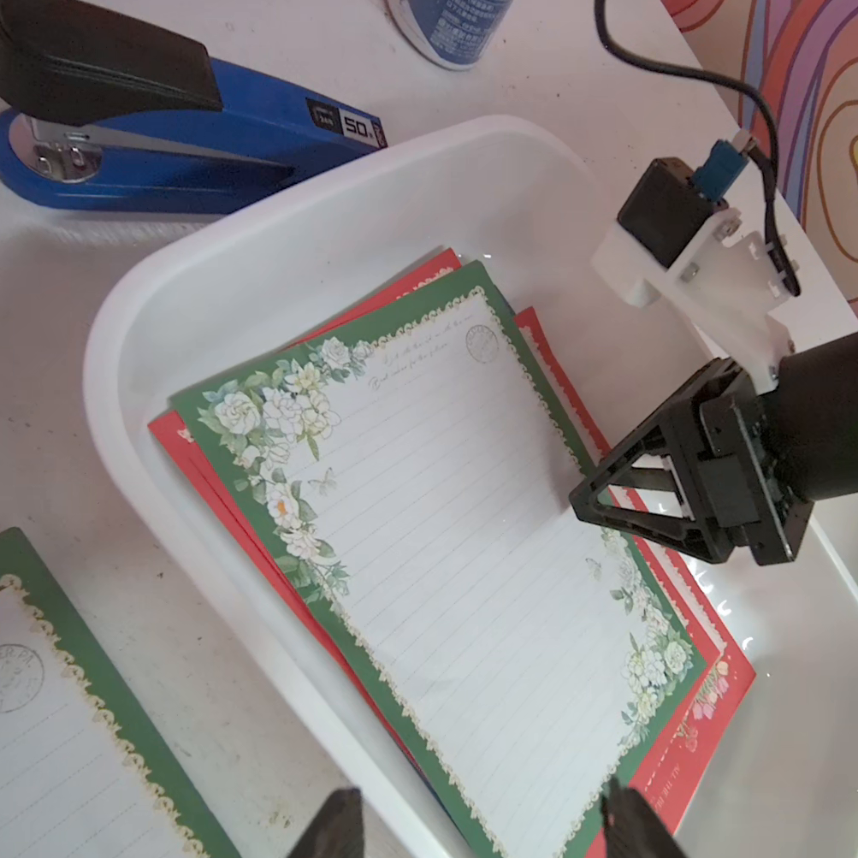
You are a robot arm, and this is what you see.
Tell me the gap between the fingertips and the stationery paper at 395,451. 19 cm
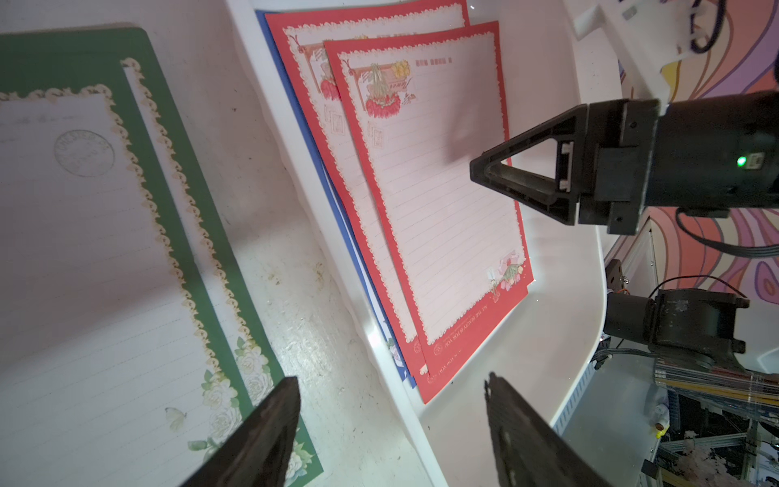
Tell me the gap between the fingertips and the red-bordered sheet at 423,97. 21 cm
